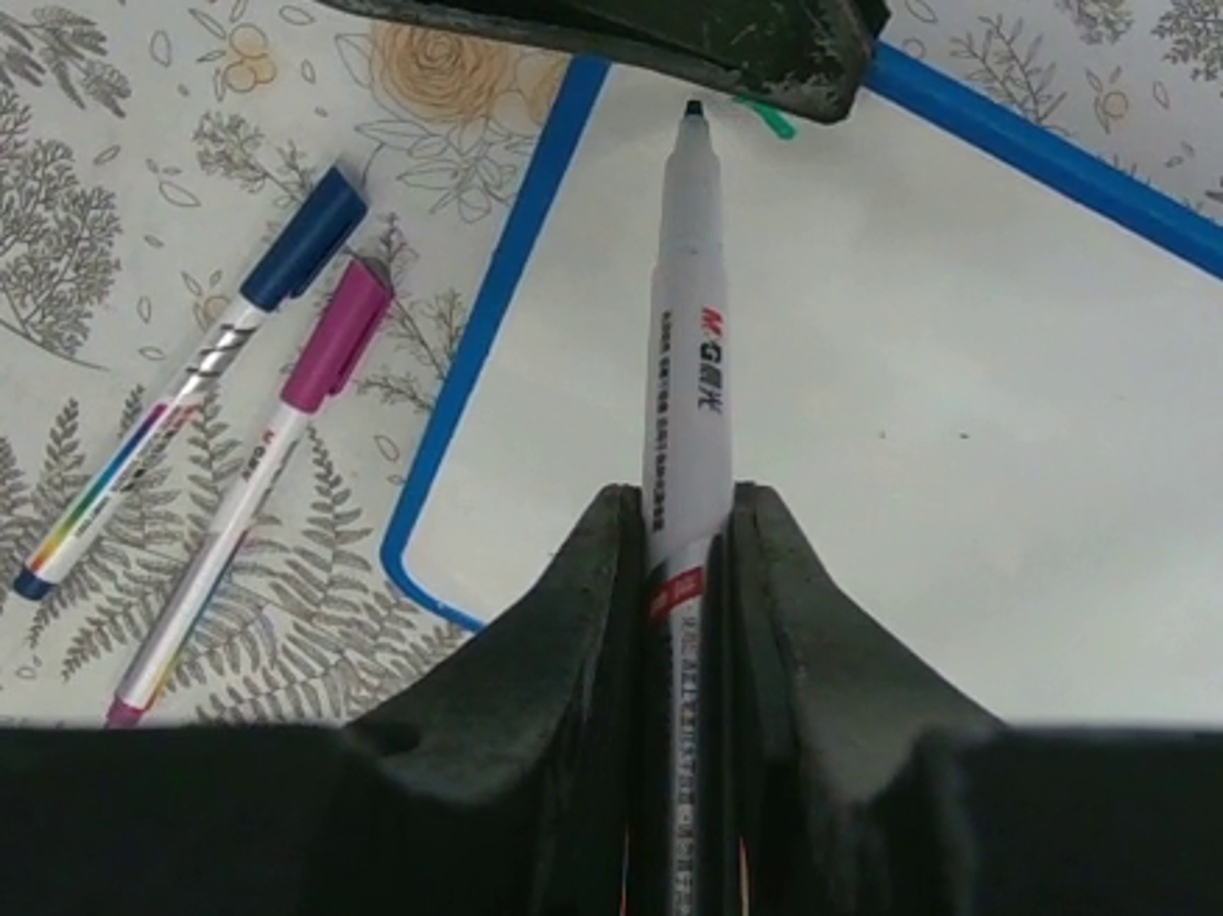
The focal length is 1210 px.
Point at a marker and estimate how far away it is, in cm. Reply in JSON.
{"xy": [330, 210], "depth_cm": 31.8}
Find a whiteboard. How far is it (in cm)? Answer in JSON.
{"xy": [1162, 518], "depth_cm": 22.9}
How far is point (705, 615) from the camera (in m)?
0.119
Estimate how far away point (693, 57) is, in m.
0.163
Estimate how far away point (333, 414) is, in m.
0.333
